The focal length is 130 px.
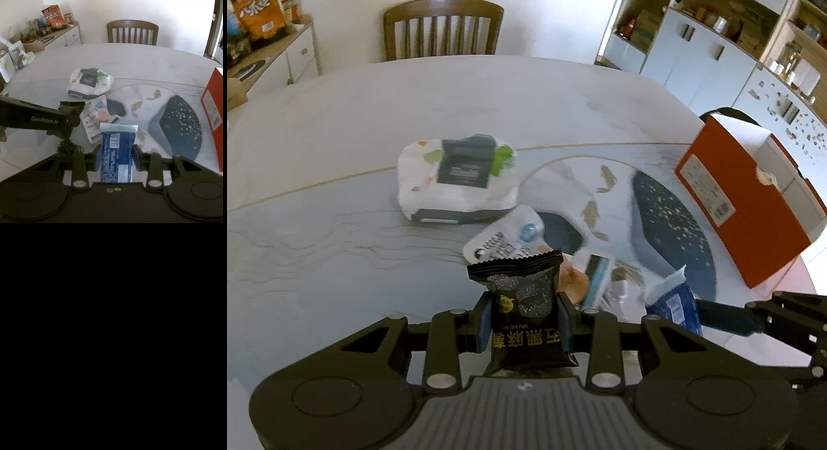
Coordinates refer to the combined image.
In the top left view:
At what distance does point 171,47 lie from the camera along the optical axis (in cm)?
105.3

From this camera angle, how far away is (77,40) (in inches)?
41.32

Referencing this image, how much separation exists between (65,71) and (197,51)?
129.3 centimetres

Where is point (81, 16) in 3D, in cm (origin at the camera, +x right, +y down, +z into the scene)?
(-29.4, -90.1, 93.4)

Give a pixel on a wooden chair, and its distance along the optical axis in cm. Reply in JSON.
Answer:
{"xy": [132, 24], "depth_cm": 92.2}

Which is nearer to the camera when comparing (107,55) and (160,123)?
(160,123)

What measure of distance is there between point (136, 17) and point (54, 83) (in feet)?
3.291

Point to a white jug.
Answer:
(2, 67)

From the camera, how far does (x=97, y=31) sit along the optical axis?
105.3 cm

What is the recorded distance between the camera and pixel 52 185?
0.050m

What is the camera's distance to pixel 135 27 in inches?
36.87

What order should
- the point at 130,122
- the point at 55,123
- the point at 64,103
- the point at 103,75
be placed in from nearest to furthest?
the point at 55,123 → the point at 64,103 → the point at 130,122 → the point at 103,75

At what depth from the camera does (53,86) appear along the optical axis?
36.1 centimetres

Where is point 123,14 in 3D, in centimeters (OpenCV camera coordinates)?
(8.7, -86.8, 89.6)

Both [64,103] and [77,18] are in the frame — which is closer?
[64,103]

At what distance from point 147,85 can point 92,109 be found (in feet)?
0.554

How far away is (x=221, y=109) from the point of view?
7.41 inches

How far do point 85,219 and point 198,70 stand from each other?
0.529m

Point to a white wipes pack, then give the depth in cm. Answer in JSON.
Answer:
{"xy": [90, 82], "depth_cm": 29.9}

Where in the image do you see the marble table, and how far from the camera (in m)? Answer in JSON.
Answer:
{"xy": [138, 58], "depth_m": 0.434}

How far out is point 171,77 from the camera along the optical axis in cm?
35.0

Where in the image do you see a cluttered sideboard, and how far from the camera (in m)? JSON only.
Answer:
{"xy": [52, 31], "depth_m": 0.872}
